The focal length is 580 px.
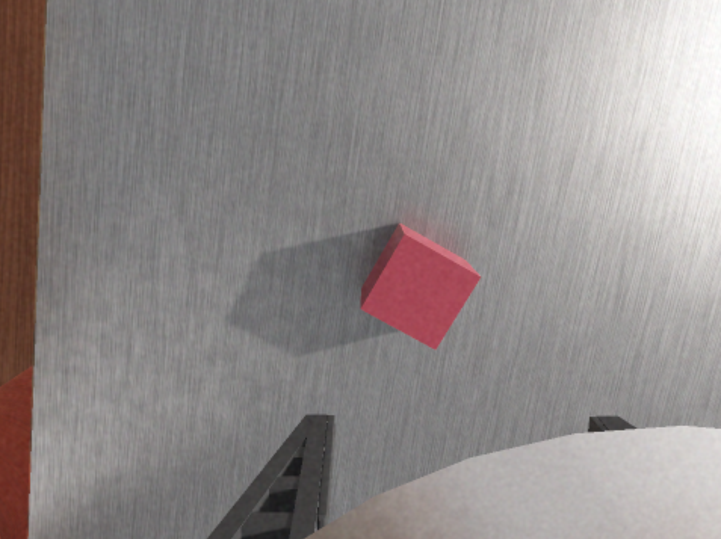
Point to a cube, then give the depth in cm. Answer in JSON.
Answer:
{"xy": [417, 286], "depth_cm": 22.0}

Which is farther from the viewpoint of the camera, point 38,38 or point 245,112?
point 38,38

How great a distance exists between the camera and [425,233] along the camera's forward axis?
0.819 feet

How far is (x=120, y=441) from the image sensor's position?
271mm

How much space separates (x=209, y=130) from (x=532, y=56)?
0.448 ft

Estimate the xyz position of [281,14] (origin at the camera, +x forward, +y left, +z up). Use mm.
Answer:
(232, 32, 103)

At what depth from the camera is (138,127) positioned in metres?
0.241

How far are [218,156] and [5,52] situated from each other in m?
0.686

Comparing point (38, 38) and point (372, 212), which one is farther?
point (38, 38)

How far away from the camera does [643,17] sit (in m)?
0.231

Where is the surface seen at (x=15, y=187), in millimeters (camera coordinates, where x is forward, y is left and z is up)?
(815, 489, 116)

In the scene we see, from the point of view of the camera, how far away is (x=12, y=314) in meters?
0.854

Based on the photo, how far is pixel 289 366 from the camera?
263 millimetres

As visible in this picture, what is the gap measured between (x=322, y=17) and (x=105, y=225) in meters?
0.128

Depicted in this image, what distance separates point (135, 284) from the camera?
0.255 meters

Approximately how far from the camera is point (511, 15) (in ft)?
0.760

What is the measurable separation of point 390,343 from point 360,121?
98 mm

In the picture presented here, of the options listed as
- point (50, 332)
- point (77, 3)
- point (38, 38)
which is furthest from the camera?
point (38, 38)
